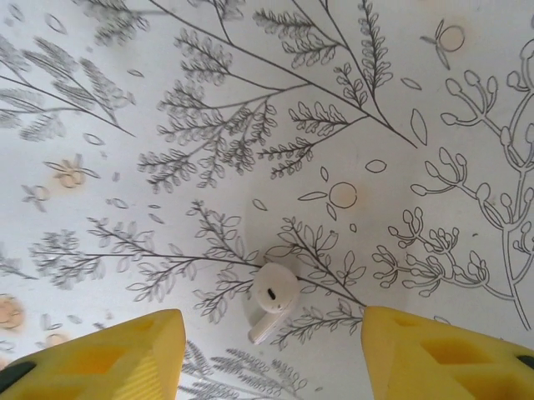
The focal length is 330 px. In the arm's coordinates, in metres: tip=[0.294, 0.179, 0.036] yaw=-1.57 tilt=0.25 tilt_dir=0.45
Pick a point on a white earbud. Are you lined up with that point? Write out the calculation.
White earbud: at (275, 289)
Where the gripper would land: (277, 298)
Offset right in the image: about -0.001 m
Offset up in the image: about 0.002 m
Image right, in the arm's axes = (cos(yaw), sin(yaw)) = (cos(-1.57), sin(-1.57)) = (0.001, -1.000)
Image up, in the arm's axes = (-sin(yaw), cos(yaw)) = (1.000, 0.001)
Move = offset right * image right + offset up * image up = -0.001 * (0.001, -1.000) + 0.002 * (1.000, 0.001) = (0.002, 0.001) m
Target = tip + move = (0.294, 0.179) + (0.002, 0.001) = (0.296, 0.180) m
Length of the move = sqrt(0.002^2 + 0.001^2) = 0.002 m
Lined up (within 0.02 m)? 0.002 < 0.02, so yes
